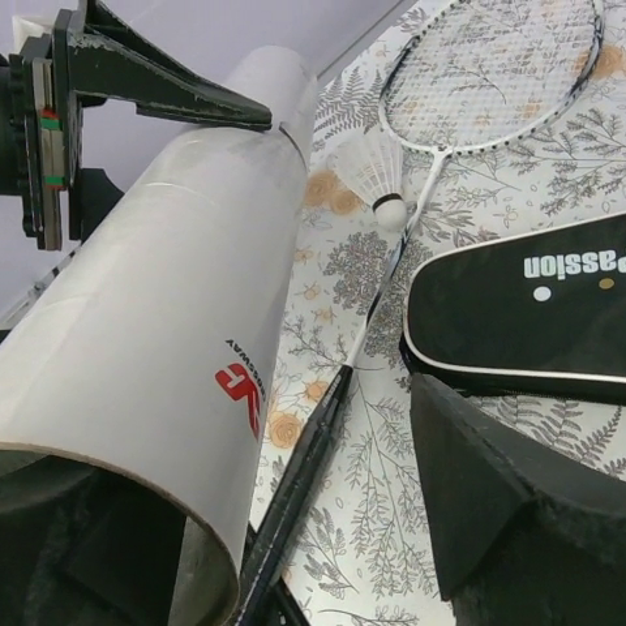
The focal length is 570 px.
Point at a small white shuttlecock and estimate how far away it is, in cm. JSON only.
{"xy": [365, 162], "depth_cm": 53.7}
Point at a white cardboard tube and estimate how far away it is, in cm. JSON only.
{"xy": [146, 335], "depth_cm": 11.7}
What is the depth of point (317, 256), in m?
0.507
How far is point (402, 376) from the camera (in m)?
0.411
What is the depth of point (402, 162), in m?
0.506
